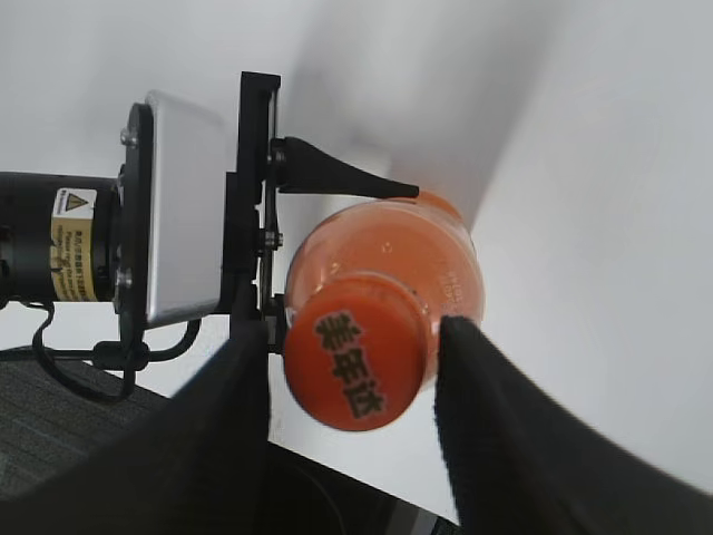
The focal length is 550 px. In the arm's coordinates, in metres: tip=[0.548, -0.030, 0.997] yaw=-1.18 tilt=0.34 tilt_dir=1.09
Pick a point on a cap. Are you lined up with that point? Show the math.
Cap: at (354, 366)
Where the gripper would land: (353, 362)
Error right in the image ≈ 0.002 m
Error up in the image ≈ 0.005 m
Image right, in the arm's axes = (cos(yaw), sin(yaw)) = (cos(-1.18), sin(-1.18)) = (0.381, -0.925)
Image up, in the arm's axes = (-sin(yaw), cos(yaw)) = (0.925, 0.381)
Move = error right × image right + error up × image up = 0.002 × (0.381, -0.925) + 0.005 × (0.925, 0.381) = (0.005, 0.000) m
Target = tip + move = (0.548, -0.030) + (0.005, 0.000) = (0.553, -0.030) m
Distance to move = √(0.005² + 0.000²) = 0.005 m
Lined up (within 0.02 m)? 0.005 < 0.02, so yes
